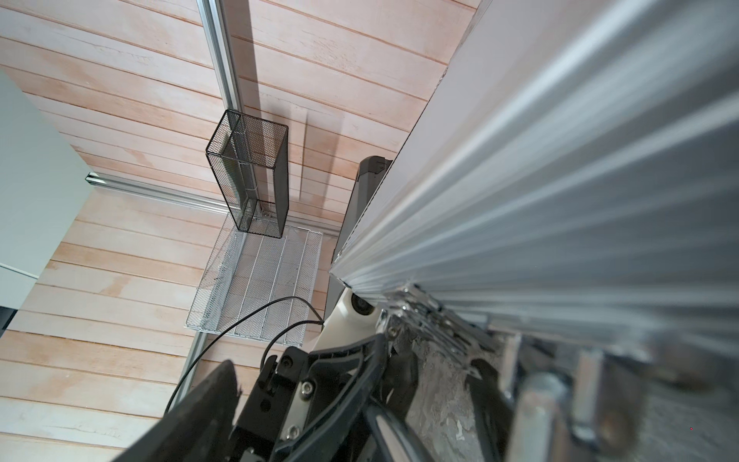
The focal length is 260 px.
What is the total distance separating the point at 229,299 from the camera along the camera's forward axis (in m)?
0.789

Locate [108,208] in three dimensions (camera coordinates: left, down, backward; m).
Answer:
(0.819, -0.059, -0.860)

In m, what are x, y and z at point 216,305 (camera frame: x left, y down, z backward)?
(0.408, 0.213, -0.764)

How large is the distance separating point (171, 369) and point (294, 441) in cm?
82.2

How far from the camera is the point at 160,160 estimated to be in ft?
2.530

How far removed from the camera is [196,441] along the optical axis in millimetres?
66

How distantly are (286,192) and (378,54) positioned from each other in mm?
405

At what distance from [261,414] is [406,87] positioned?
1.685ft

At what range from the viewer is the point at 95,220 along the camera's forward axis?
838 millimetres

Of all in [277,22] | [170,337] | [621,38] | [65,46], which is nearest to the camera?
[621,38]

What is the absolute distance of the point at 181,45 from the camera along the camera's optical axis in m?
0.480

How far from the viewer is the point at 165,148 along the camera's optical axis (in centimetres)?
72.5

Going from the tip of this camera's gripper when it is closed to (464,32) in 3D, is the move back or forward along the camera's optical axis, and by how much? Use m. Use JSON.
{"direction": "forward", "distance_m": 0.278}

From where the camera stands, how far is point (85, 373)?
2.259 feet

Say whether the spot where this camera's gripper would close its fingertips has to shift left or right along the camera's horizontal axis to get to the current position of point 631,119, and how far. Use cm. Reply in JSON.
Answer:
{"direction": "right", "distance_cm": 2.8}

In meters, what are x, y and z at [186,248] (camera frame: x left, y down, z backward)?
(0.556, 0.064, -0.857)

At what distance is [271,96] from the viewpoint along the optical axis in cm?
54.4

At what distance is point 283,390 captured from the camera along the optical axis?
156mm

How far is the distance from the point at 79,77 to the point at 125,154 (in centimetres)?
24.2

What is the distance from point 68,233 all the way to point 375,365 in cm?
115.9

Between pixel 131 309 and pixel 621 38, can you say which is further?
pixel 131 309

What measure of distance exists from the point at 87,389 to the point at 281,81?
88.7cm

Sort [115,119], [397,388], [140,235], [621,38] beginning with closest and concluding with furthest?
[621,38], [397,388], [115,119], [140,235]

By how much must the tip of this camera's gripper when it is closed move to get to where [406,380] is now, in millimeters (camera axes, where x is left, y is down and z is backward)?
(-21, 9, -13)

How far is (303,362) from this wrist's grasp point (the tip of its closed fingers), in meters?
0.081

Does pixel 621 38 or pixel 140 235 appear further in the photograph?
pixel 140 235

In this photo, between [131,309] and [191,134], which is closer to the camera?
[191,134]
